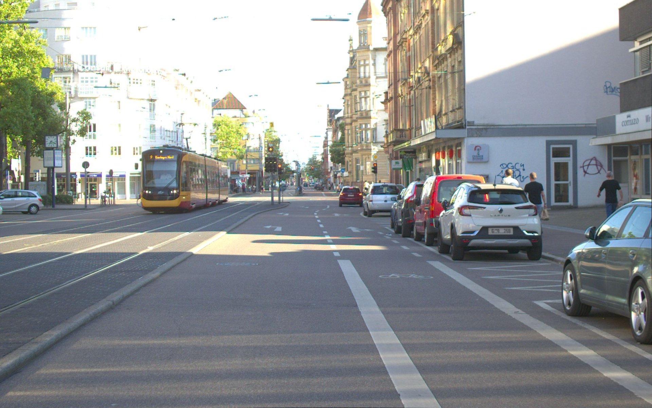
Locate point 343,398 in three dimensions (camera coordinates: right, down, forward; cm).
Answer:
(14, 144, 848)

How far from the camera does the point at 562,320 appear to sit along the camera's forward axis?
544 inches

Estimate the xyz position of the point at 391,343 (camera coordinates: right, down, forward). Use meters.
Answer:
(0.65, 1.39, 11.29)

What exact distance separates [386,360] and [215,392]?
2226 mm

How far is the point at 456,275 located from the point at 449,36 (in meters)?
46.2

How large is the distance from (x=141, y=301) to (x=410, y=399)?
7.35m

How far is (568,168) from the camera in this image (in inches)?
2458

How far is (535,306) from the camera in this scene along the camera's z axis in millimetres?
15179

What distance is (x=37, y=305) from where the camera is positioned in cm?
1398

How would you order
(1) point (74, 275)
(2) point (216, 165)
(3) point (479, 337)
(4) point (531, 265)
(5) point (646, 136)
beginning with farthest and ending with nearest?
(2) point (216, 165), (5) point (646, 136), (4) point (531, 265), (1) point (74, 275), (3) point (479, 337)

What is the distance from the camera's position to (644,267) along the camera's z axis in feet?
36.0

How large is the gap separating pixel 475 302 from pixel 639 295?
433 cm

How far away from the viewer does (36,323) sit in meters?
12.0

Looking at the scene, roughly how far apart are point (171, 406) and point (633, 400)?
333 centimetres

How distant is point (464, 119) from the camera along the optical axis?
57.6 m

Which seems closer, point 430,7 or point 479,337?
point 479,337

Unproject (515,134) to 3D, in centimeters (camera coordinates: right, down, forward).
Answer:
(888, -302, 5392)

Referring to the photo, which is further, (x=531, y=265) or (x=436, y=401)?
(x=531, y=265)

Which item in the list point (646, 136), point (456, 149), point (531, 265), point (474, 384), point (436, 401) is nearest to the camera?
point (436, 401)

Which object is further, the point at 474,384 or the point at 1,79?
the point at 1,79

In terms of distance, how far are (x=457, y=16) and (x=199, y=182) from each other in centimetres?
1591

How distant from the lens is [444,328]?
498 inches

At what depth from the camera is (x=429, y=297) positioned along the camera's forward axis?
1668 centimetres
